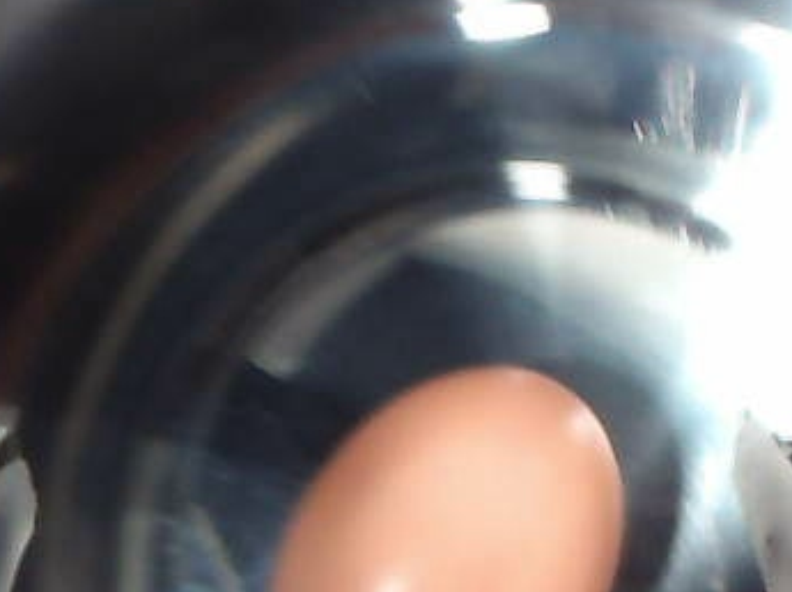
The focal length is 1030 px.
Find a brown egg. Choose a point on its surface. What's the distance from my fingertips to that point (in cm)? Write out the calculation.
Where the fingertips would meet: at (391, 460), depth ≈ 13.4 cm
Brown egg: at (448, 561), depth ≈ 12.6 cm
Ahead = object depth − fingertip depth = 12.6 − 13.4 = -0.8 cm
Right of the fingertips ≈ 0.7 cm
Down from the fingertips ≈ 1.1 cm
Straight-line distance = √(ahead² + right² + down²) = √((-0.8)² + 0.7² + 1.1²) = 1.5 cm
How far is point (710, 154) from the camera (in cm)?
17.1
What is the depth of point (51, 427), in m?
0.17
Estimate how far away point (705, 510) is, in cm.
16.9
